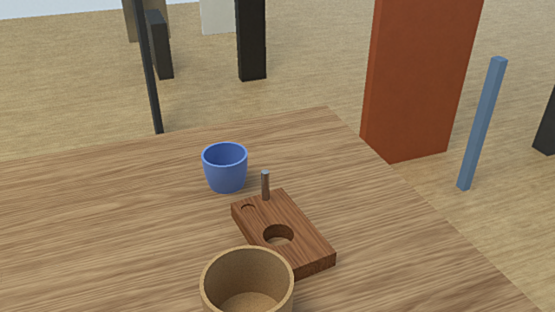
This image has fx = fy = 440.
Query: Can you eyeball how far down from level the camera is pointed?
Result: 33°
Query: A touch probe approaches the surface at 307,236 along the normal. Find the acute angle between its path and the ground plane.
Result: 90°
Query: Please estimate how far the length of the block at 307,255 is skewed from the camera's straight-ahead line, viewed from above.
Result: 27°
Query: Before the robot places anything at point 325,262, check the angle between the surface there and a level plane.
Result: 89°
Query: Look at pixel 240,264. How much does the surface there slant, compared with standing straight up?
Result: 2°
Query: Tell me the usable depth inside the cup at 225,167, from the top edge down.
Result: 2 inches
